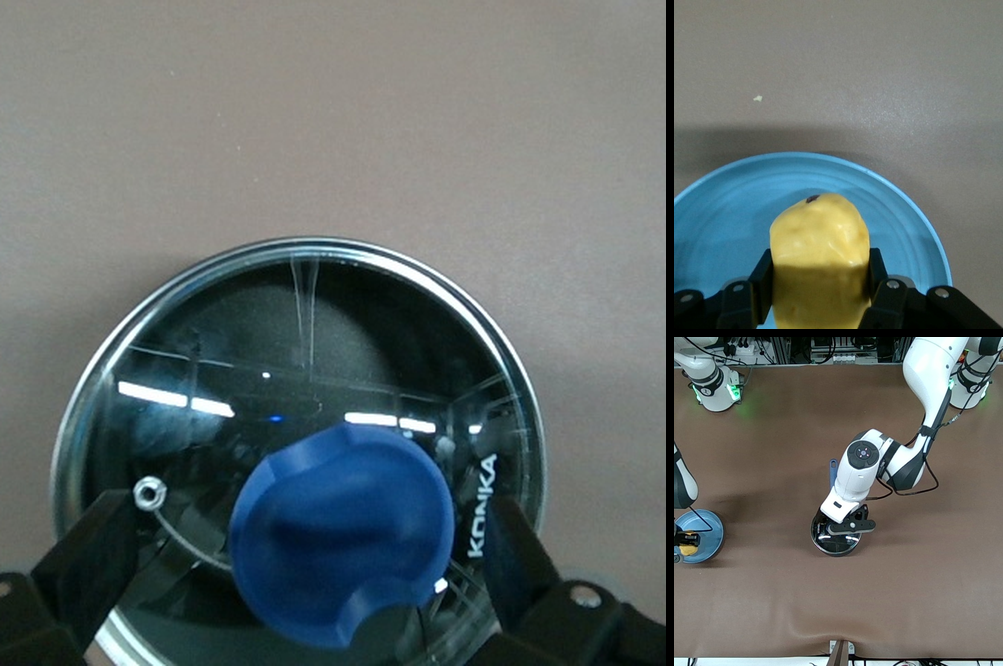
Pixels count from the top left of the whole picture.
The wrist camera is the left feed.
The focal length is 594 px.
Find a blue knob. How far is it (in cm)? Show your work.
Position in the image: (339, 531)
Edges: (238, 589), (444, 476)
Size in the image = √((444 - 238)² + (589 - 476)²) = 235 px
Actual size ≈ 6.0 cm
Distance = focal length · actual size / size in the image = 594 · 6.0 / 235 = 15.2 cm
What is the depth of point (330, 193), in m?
0.292
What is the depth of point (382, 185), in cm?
29.8
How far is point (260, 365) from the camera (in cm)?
24.7
